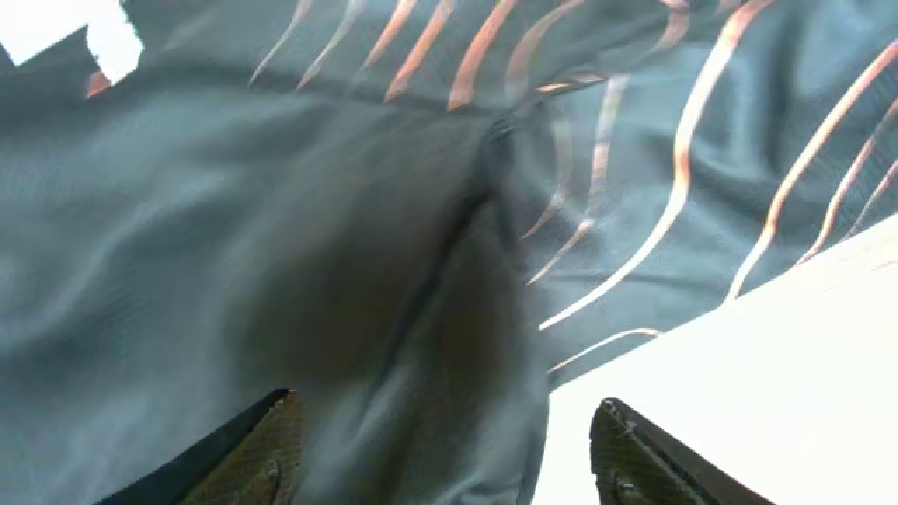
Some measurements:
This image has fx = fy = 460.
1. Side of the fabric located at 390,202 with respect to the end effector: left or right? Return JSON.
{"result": "left"}
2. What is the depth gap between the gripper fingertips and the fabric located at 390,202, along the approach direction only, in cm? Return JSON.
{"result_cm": 4.7}
